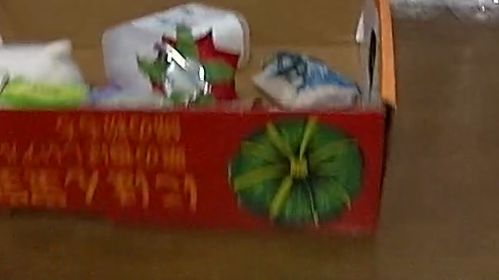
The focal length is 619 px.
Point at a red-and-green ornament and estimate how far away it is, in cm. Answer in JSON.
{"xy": [198, 64], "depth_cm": 35.2}
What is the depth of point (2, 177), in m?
0.293
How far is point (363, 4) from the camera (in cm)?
44.8
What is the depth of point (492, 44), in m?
0.468
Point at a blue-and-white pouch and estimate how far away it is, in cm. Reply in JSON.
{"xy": [302, 81], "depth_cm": 37.8}
